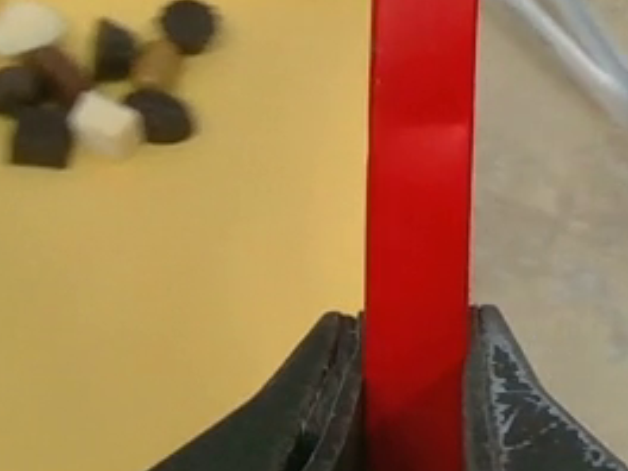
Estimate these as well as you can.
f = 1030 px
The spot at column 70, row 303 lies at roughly 17.7 in from the camera.
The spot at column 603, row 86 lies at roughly 21.3 in from the camera.
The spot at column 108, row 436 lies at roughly 16.5 in from the camera.
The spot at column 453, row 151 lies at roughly 4.5 in from the camera.
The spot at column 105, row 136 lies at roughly 18.6 in from the camera.
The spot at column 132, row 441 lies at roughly 16.5 in from the camera.
